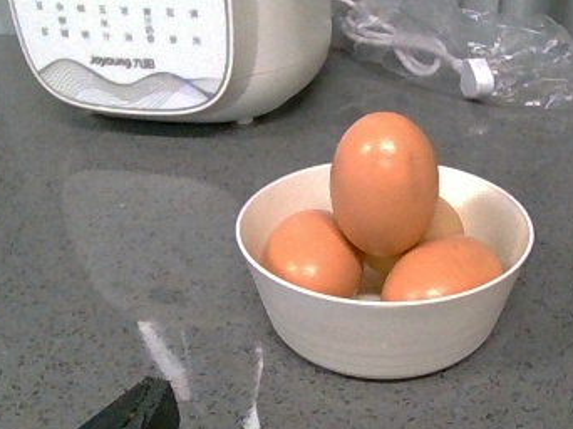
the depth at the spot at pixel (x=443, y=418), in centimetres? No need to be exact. 23
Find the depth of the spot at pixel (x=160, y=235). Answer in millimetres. 365
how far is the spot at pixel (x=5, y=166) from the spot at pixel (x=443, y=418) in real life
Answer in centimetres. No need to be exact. 34
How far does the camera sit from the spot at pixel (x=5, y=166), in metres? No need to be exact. 0.46
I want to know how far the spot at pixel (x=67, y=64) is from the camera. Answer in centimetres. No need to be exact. 47
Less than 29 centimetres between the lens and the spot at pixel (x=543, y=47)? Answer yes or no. No
